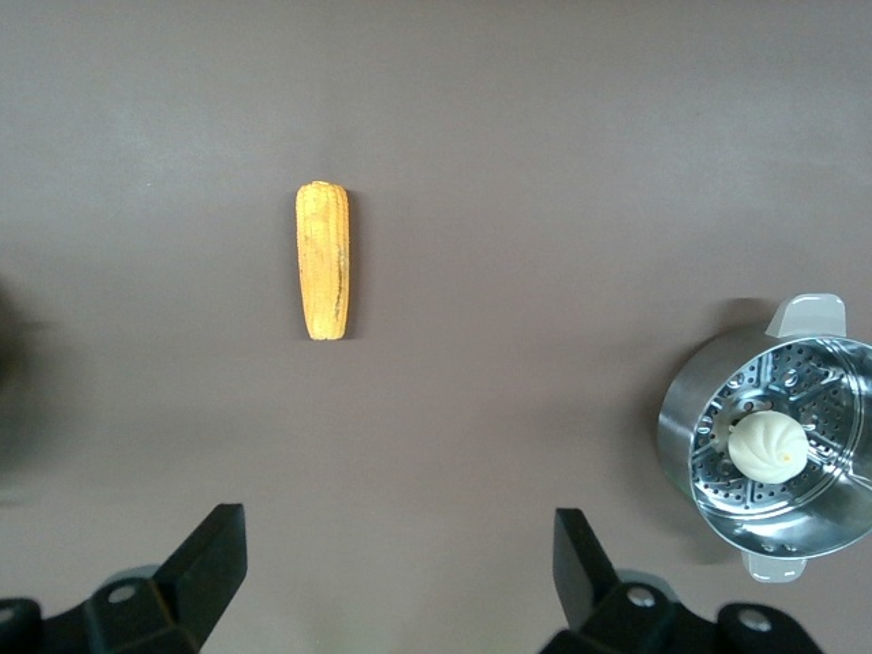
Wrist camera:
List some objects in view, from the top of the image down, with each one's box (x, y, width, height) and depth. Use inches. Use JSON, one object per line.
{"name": "yellow corn cob", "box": [296, 181, 53, 160], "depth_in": 19.5}
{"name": "metal steamer pot", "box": [658, 294, 214, 289], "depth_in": 22.3}

